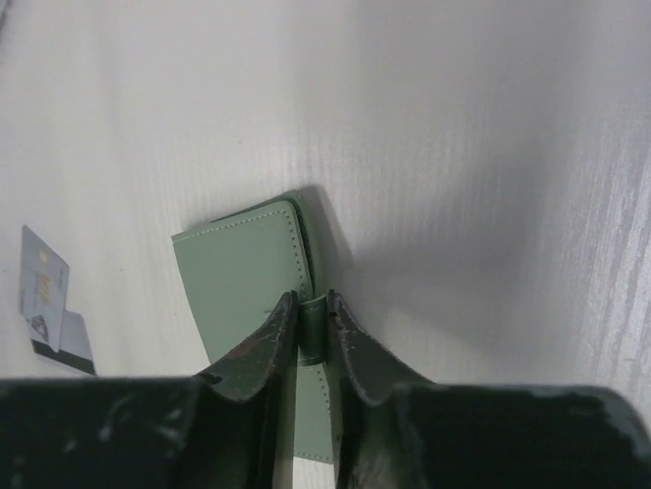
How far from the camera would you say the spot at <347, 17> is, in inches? 5.2 in
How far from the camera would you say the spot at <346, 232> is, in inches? 6.0 in
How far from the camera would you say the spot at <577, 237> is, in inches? 4.6 in
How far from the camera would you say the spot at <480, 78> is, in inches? 4.6 in
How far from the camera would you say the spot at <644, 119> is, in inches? 4.0 in
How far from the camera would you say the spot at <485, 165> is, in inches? 4.8 in
